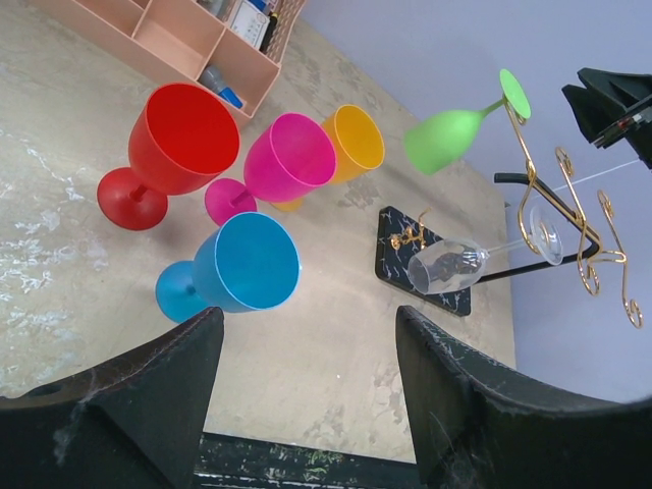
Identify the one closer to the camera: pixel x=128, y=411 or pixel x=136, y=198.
Pixel x=128, y=411 is nearer the lens.

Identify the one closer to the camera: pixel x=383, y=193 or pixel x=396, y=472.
Pixel x=396, y=472 is nearer the lens.

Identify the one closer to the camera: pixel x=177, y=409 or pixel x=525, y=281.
Pixel x=177, y=409 is nearer the lens.

